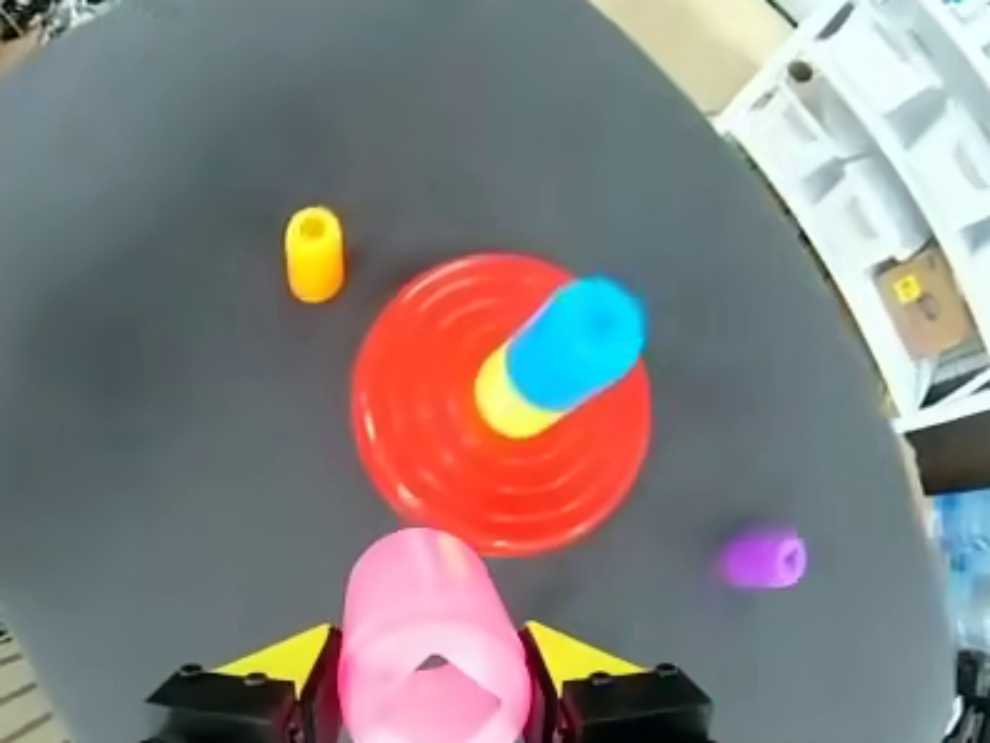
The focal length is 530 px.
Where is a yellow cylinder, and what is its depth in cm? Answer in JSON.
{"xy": [313, 238], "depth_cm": 25.6}
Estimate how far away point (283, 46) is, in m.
0.323
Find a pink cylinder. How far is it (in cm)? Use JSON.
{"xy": [436, 694], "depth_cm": 8.3}
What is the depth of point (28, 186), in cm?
26.8
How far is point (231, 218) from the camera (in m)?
0.293
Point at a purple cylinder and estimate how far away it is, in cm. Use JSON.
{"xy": [763, 559], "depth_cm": 28.2}
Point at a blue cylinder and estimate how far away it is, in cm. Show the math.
Pixel: (581, 343)
Opposite edges: (540, 309), (613, 382)
Size in pixels = √((613 - 540)² + (382 - 309)²) = 103 px
Physical size ≈ 3.8 cm
Distance = focal length · physical size / size in pixels = 530 · 3.8 / 103 = 19.6 cm
